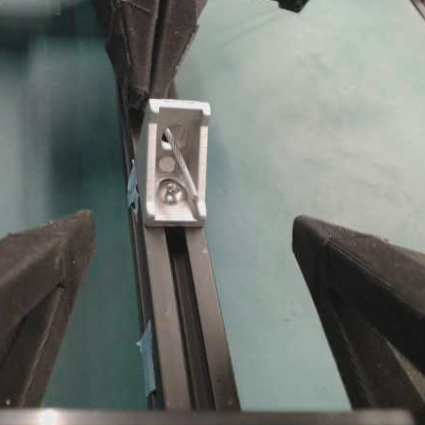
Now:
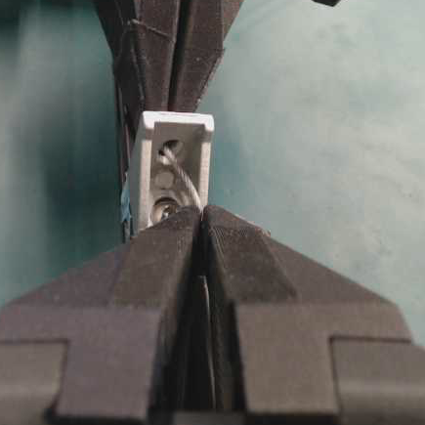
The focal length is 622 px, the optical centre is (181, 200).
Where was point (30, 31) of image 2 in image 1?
[39, 59]
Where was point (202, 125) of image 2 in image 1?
[200, 111]
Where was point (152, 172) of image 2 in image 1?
[157, 155]
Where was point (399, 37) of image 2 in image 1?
[370, 64]
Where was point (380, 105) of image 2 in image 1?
[355, 120]
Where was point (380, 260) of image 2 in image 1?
hidden
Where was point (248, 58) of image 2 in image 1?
[235, 80]
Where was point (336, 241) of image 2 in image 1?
hidden
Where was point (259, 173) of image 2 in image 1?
[248, 176]
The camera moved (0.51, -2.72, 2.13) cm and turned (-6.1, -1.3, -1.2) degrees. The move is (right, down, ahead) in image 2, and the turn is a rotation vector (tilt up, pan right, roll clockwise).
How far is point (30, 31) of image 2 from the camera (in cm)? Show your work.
In image 1: (39, 59)
Lens distortion: small
Corrected for the turn = (39, 59) rotated by (6.1, 1.3, 1.2) degrees = (53, -15)
Parallax in y = -15 - 31 = -46 px
Pixels from centre = -15 - 200 = -215 px
Depth = (focal length * move down - pixels from centre * move ahead) / parallax = (622 * (-2.72) - (-215) * 2.13) / (-46) = (-1691.84 - (-457.95)) / (-46) = -1233.89 / (-46) = 26.8 cm
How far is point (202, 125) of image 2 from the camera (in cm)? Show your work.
In image 1: (200, 111)
Lens distortion: small
Corrected for the turn = (200, 111) rotated by (6.1, 1.3, 1.2) degrees = (217, 43)
Parallax in y = 43 - 125 = -82 px
Pixels from centre = 43 - 200 = -157 px
Depth = (focal length * move down - pixels from centre * move ahead) / parallax = (622 * (-2.72) - (-157) * 2.13) / (-82) = (-1691.84 - (-334.41)) / (-82) = -1357.43 / (-82) = 16.6 cm
